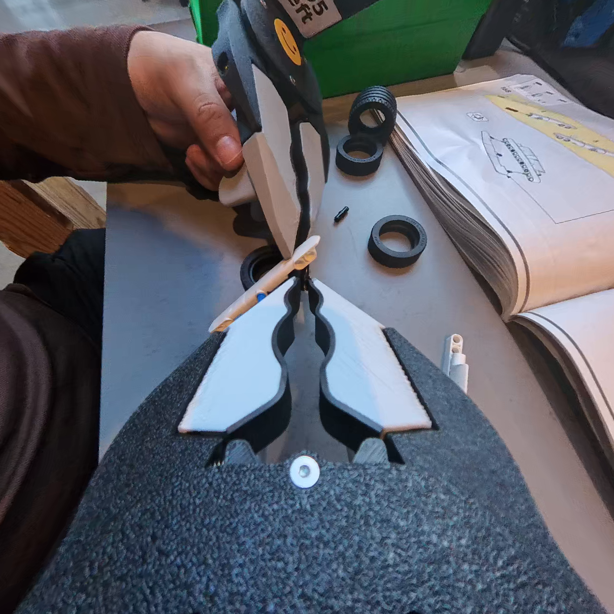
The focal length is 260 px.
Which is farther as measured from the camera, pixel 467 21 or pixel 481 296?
pixel 467 21

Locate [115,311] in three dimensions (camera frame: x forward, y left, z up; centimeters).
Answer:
(19.3, 14.3, -0.3)

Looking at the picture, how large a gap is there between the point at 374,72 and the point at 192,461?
0.38 metres

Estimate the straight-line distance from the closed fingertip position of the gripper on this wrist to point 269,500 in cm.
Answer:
11.7

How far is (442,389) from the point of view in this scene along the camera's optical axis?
2.91 inches

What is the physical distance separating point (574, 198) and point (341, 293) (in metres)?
0.17

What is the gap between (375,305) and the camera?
0.19 meters

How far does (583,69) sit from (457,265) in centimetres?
28.6

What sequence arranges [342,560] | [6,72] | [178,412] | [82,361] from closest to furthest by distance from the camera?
[342,560] → [178,412] → [6,72] → [82,361]

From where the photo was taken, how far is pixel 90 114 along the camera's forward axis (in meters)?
0.19

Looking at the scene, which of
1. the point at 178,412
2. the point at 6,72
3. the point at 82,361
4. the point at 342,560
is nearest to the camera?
the point at 342,560

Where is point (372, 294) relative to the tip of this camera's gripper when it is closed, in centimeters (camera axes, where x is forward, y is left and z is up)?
(4.1, -4.9, -0.4)

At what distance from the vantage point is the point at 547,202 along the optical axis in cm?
17.8

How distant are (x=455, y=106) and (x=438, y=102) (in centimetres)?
1.8

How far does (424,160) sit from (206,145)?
17.8cm

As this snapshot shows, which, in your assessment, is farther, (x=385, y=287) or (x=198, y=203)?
(x=198, y=203)

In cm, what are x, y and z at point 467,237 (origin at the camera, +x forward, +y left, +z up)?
(19.4, -12.1, 5.2)

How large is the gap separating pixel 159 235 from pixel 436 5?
1.100ft

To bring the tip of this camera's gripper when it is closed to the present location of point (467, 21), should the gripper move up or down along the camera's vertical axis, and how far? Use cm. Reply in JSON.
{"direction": "up", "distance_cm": 27.6}

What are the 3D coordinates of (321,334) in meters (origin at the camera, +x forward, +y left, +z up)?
(0.111, -0.006, -0.012)

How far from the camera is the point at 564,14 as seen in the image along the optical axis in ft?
0.90

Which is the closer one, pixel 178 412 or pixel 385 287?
pixel 178 412

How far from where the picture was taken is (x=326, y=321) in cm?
10.1

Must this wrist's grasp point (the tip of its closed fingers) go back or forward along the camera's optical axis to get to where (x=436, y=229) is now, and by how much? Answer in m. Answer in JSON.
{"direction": "forward", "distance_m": 0.064}

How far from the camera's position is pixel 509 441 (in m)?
0.15

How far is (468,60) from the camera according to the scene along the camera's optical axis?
32.0 centimetres

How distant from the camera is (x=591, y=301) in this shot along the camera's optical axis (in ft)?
0.55
